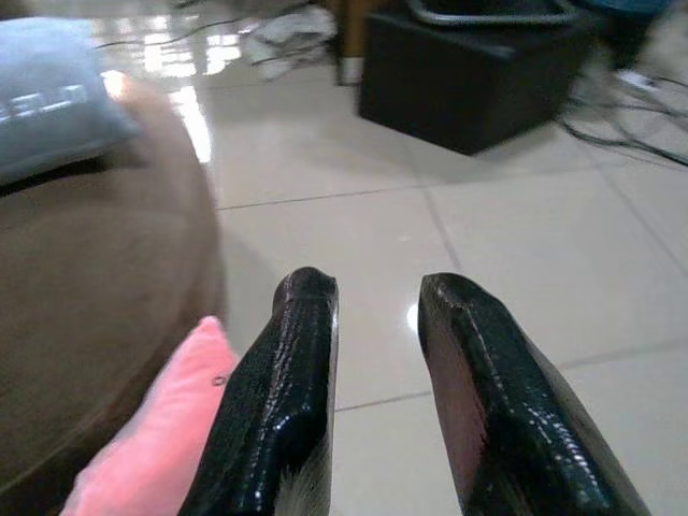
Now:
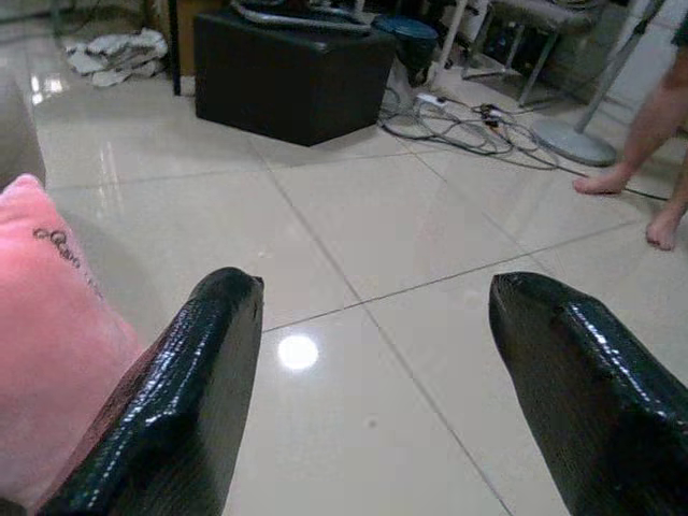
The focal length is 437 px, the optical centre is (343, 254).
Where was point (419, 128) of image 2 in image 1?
[613, 126]
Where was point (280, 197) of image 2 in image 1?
[433, 227]
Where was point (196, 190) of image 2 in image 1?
[349, 214]
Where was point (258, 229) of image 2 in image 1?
[407, 269]
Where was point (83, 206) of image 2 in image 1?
[248, 230]
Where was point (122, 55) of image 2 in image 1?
[292, 43]
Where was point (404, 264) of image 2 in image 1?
[563, 332]
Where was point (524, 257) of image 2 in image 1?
out of view
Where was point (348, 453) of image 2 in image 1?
out of view
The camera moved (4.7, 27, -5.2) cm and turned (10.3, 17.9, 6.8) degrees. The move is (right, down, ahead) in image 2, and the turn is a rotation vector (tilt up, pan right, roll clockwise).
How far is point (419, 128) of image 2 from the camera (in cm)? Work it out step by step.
Same point in image 1: (613, 126)
Lens distortion: small
Without the rotation = (613, 126) rotated by (-10.3, -17.9, -6.8) degrees = (435, 199)
Parallax in y = 199 - 128 = 71 px
Pixels from centre = 199 - 254 = -55 px
Depth = (focal length × move down - pixels from centre × move ahead) / parallax = (437 × 27 - (-55) × (-5.2)) / 71 = (11799 - 286) / 71 = 11513 / 71 = 162.2 cm
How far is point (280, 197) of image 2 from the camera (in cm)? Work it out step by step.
Same point in image 1: (433, 227)
Lens distortion: small
Without the rotation = (433, 227) rotated by (-10.3, -17.9, -6.8) degrees = (296, 304)
Parallax in y = 304 - 197 = 107 px
Pixels from centre = 304 - 254 = 50 px
Depth = (focal length × move down - pixels from centre × move ahead) / parallax = (437 × 27 - 50 × (-5.2)) / 107 = (11799 - (-260)) / 107 = 12059 / 107 = 112.7 cm
